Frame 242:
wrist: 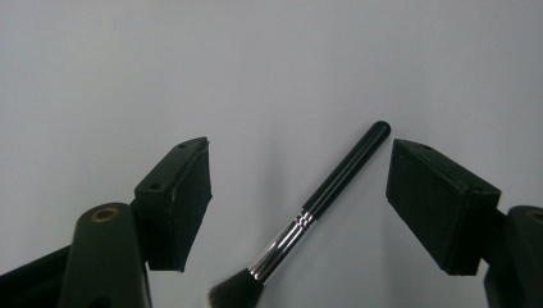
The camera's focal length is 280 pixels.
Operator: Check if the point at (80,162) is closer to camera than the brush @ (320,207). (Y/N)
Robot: N
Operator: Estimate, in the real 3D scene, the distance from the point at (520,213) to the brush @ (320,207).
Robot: Roughly 4.0 in
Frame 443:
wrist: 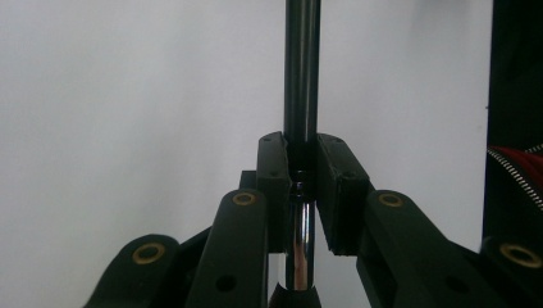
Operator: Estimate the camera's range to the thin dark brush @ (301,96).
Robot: Roughly 3.5 in
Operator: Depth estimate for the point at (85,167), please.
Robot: Roughly 6.3 in
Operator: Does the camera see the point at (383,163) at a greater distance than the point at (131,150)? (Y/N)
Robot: Y
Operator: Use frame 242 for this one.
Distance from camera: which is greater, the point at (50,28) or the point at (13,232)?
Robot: The point at (50,28)
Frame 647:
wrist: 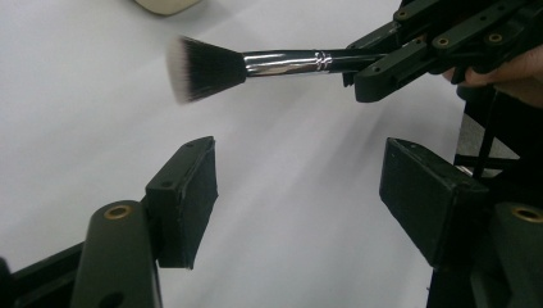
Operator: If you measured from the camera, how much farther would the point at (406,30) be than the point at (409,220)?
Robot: Roughly 3.0 in
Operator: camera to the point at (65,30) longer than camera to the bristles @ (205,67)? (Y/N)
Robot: Y
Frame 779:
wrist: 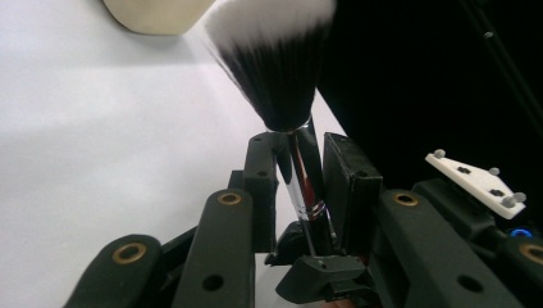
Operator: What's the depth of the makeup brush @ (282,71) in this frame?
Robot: Roughly 3.3 in
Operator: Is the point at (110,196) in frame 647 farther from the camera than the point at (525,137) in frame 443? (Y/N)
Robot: N
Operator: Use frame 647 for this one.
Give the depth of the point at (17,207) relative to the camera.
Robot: Roughly 5.8 in
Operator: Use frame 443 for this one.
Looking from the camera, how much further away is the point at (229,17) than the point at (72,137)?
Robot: Roughly 1.4 in
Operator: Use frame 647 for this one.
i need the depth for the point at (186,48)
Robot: Roughly 4.1 in
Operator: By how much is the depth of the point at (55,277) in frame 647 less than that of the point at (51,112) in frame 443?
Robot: 4.0 in
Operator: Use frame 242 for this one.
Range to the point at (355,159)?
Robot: Roughly 6.5 in
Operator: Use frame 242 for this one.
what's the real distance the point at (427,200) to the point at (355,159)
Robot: Roughly 3.3 in
